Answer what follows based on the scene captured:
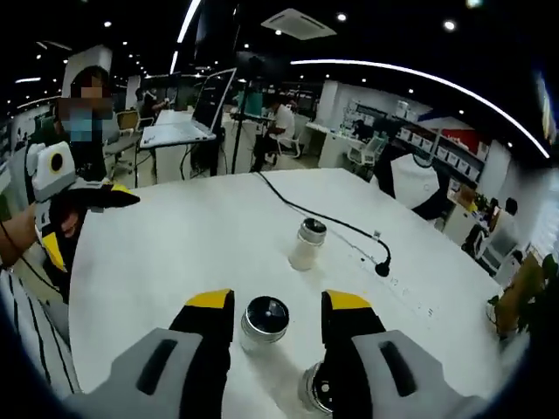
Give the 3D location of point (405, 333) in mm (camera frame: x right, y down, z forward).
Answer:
(232, 224, 214)

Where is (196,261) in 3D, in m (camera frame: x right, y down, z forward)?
(-0.141, 0.092, 0.291)

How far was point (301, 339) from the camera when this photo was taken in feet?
0.69

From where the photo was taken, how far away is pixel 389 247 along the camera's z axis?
0.44 m

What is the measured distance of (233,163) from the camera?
1.96 meters

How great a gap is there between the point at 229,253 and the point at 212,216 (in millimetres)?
119

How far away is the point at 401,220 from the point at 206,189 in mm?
708

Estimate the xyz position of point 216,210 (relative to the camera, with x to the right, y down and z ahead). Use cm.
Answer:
(-14.7, 0.4, 42.9)

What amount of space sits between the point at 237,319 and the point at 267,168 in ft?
7.81

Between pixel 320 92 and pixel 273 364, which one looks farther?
pixel 320 92

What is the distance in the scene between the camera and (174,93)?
3.12 metres

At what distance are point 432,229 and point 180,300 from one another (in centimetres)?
94.5

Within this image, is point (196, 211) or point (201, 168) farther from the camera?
point (201, 168)

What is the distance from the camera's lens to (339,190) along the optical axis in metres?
0.71

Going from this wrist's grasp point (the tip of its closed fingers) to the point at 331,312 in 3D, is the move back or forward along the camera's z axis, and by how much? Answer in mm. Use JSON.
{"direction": "back", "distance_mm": 44}

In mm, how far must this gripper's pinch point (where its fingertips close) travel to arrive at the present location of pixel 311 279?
202

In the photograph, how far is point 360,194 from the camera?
737mm

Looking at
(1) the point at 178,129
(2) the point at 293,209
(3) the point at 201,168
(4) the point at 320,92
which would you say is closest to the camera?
(2) the point at 293,209

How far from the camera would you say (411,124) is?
138.99 inches

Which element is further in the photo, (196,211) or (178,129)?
(178,129)

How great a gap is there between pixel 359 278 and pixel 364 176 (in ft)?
12.02

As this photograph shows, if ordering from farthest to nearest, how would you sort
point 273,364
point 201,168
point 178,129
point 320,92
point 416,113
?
point 320,92 > point 416,113 > point 201,168 > point 178,129 > point 273,364

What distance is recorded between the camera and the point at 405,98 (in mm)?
3422

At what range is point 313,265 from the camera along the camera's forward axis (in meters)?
0.34

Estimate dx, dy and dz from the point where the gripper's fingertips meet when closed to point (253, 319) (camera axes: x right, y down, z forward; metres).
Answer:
(-0.032, 0.045, 0.017)

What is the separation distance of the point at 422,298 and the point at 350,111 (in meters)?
5.58

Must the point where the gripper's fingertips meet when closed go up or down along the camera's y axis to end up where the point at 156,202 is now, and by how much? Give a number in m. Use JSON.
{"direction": "up", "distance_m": 0.071}
